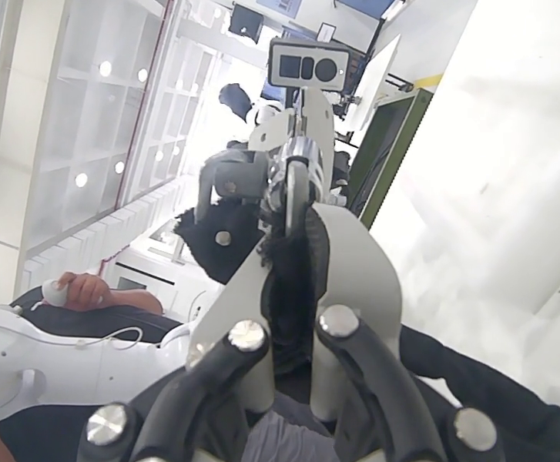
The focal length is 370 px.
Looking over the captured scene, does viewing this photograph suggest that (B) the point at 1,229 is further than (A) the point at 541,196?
Yes

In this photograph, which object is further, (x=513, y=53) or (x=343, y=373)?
(x=513, y=53)

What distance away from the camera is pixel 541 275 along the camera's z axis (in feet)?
0.756

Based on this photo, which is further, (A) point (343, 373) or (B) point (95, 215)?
(B) point (95, 215)

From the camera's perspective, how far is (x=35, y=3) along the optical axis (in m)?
3.558

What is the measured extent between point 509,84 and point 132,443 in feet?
1.267

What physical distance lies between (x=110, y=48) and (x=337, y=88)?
5526 millimetres

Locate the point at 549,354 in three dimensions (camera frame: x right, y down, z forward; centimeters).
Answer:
(17.2, 7.9, 22.1)

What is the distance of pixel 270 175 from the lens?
0.135m

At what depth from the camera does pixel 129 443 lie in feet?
0.220

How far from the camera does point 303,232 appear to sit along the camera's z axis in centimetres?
11.8

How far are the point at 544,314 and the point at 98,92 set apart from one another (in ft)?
18.517

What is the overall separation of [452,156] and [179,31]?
616.4cm

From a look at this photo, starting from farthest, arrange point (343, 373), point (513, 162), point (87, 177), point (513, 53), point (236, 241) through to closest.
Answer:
point (87, 177) → point (513, 53) → point (513, 162) → point (236, 241) → point (343, 373)

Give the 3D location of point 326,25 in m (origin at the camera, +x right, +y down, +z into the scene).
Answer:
(0.626, -2.718, 4.876)

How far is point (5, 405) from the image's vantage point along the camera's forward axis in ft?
1.463

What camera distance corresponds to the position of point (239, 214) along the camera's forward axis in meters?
0.149

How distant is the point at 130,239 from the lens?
5946 mm

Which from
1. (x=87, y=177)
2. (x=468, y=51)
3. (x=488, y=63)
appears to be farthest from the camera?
(x=87, y=177)

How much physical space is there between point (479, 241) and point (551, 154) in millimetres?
87

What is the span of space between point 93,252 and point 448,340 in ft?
19.618

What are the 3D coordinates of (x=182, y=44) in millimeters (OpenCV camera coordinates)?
(-1485, -2863, 5728)

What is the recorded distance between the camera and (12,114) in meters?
3.872
